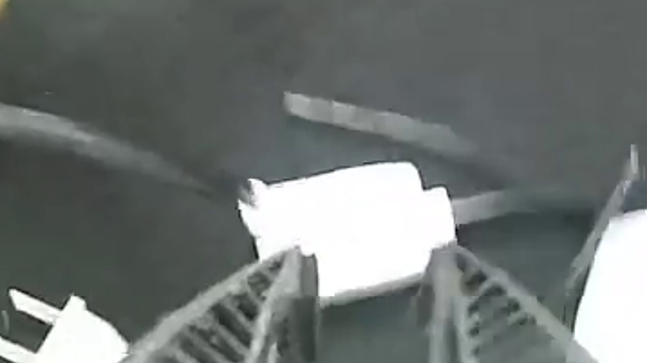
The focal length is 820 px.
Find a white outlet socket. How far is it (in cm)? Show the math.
Position in the image: (349, 228)
Endpoints: (341, 169), (357, 295)
Apparent size = √((357 - 341)² + (295 - 169)²) = 127 px
Physical size ≈ 3.7 cm
Depth = focal length × physical size / apparent size = 820 × 3.7 / 127 = 23.9 cm
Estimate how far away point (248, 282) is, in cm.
11.9
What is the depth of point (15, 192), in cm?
23.7
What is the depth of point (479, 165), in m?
0.26
